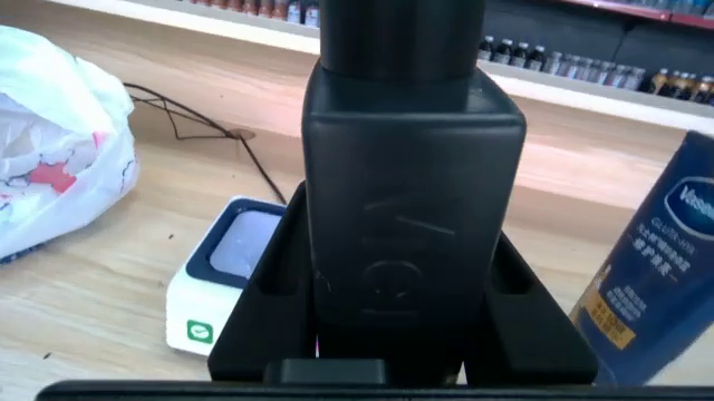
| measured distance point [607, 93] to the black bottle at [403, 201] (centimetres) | 52 |
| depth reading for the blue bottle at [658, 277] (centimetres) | 21 |
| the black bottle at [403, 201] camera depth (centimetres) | 6 |
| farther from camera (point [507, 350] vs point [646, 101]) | point [646, 101] |
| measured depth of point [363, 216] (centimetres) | 6 |
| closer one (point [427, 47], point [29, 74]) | point [427, 47] |
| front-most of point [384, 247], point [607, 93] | point [384, 247] |
